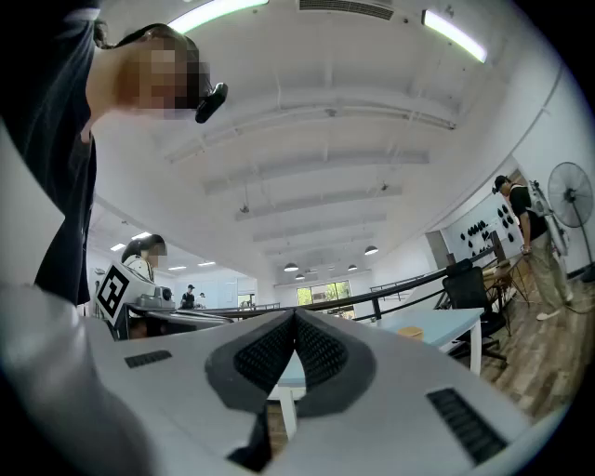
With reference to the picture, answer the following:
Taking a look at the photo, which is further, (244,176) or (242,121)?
(244,176)

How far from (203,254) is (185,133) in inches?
95.94

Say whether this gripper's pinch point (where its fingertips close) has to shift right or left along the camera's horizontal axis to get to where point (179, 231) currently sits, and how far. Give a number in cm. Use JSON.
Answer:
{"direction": "left", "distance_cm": 223.3}

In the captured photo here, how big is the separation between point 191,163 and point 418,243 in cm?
682.4

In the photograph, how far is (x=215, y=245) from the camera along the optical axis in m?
3.329

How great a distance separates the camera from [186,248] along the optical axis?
2426 millimetres

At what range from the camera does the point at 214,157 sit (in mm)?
2234

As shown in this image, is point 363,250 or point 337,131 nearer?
point 337,131

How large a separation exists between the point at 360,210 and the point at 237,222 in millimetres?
4219

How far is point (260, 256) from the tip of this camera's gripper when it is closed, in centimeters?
621.9

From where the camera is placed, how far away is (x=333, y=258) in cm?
712.2

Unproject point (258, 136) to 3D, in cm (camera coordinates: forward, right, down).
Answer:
(207.0, -64.3, -183.3)

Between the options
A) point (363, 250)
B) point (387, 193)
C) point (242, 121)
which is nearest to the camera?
point (242, 121)

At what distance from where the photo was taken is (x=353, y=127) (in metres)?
2.064

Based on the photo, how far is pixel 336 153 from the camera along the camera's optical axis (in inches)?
103.62

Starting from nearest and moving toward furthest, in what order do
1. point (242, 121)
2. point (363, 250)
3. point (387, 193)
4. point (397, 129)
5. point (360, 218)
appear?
point (242, 121), point (397, 129), point (387, 193), point (360, 218), point (363, 250)

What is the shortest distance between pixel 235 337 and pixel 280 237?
5.254 m

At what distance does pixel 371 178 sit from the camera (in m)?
3.378

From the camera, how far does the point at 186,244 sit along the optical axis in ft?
7.930

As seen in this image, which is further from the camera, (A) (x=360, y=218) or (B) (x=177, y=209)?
(A) (x=360, y=218)

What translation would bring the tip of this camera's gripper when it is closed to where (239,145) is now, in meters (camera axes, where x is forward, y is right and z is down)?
(2.042, -1.013, -1.786)

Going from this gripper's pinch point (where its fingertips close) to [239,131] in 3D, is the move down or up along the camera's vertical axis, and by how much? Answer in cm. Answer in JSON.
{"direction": "up", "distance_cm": 173.3}

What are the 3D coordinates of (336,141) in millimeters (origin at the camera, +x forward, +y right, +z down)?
(2357, 788, -1951)

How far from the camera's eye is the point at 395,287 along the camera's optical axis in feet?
4.242

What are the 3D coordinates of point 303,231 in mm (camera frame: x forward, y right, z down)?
(5235, 288, -382)

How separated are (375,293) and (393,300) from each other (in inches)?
219.67

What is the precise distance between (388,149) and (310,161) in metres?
1.836
